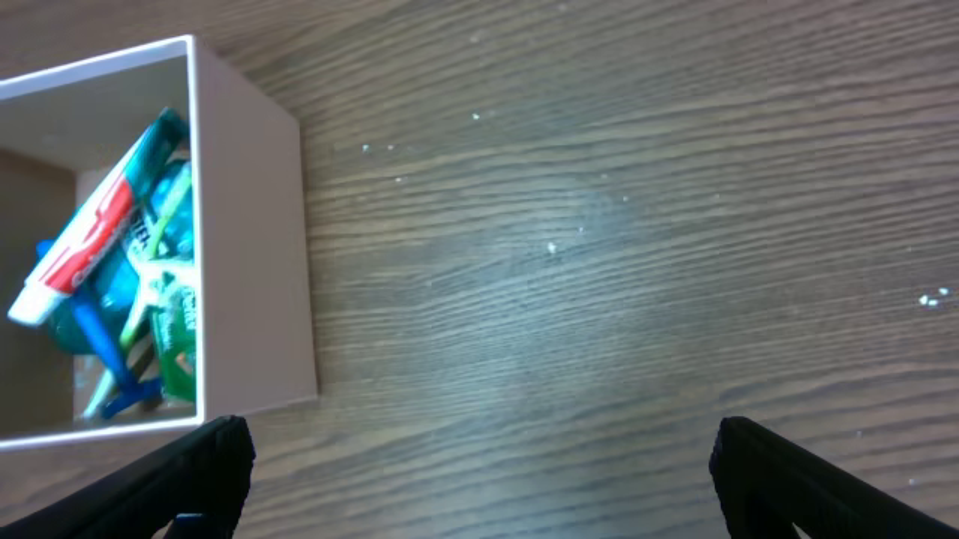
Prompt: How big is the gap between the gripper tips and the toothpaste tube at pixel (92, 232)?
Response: The distance from the fingertips to the toothpaste tube at pixel (92, 232) is 29.7 centimeters.

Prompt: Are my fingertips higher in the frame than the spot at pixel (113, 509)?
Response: Yes.

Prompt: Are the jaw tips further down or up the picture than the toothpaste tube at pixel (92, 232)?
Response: In the picture, the jaw tips appear further down.

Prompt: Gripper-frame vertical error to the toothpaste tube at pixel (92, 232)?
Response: For the arm to point straight at the toothpaste tube at pixel (92, 232), its up/down shift in the gripper frame is 2.7 centimeters down.

